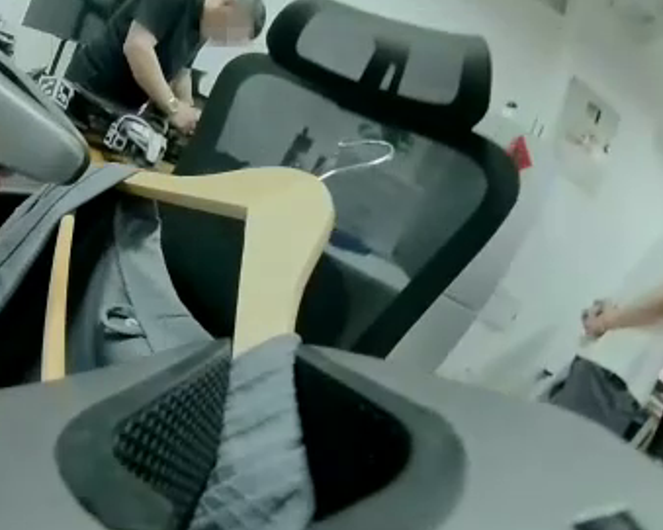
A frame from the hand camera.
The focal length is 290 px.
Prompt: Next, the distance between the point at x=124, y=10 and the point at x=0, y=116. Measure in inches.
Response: Roughly 44.0 inches in a straight line.

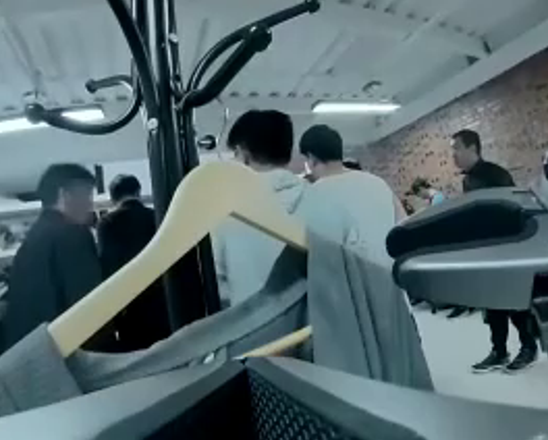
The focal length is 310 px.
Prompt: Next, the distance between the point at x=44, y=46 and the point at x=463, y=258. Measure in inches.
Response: Roughly 106.9 inches in a straight line.

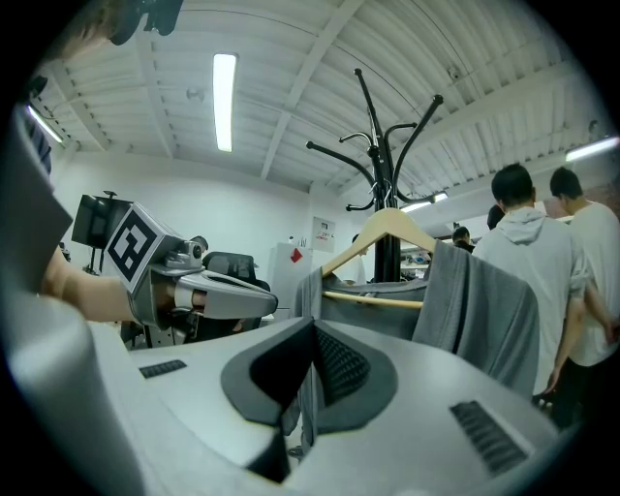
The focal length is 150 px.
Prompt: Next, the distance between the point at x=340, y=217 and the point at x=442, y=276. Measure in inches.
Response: Roughly 107.2 inches in a straight line.

